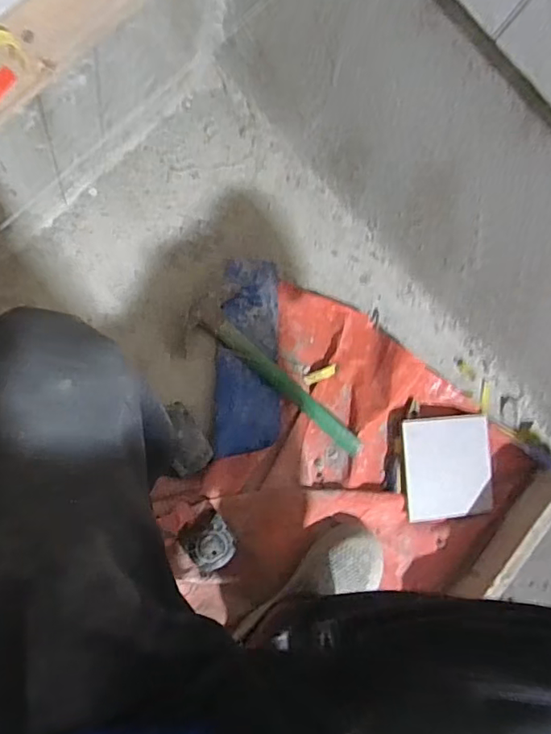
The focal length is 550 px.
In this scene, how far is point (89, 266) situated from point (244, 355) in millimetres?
259

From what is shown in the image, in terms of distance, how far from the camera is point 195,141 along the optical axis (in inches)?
34.36

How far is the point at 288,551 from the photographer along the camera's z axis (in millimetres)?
768

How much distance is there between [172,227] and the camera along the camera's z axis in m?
0.843

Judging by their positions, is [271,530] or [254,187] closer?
[271,530]

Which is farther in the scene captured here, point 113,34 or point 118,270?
point 118,270

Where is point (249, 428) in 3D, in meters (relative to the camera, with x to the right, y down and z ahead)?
(-0.039, 0.091, 0.797)

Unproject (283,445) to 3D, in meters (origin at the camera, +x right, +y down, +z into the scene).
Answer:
(0.010, 0.117, 0.807)

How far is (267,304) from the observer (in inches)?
33.14

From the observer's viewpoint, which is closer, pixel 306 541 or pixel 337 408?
pixel 306 541

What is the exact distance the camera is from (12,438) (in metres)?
0.299

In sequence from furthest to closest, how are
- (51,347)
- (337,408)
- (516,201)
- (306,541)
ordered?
(337,408), (306,541), (516,201), (51,347)

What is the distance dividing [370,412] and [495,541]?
0.864 feet

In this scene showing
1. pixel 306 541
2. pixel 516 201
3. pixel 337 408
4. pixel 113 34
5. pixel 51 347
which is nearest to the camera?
pixel 51 347

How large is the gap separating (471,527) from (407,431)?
0.581ft

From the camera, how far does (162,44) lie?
0.707 meters

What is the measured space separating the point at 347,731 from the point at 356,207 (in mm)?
704

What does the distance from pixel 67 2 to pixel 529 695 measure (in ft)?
2.134

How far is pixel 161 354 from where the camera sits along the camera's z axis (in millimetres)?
798

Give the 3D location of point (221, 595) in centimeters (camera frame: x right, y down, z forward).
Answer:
(-7.7, 33.1, 75.8)

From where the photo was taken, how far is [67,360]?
0.309 m

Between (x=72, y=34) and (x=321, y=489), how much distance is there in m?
0.624

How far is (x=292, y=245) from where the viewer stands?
88.0cm
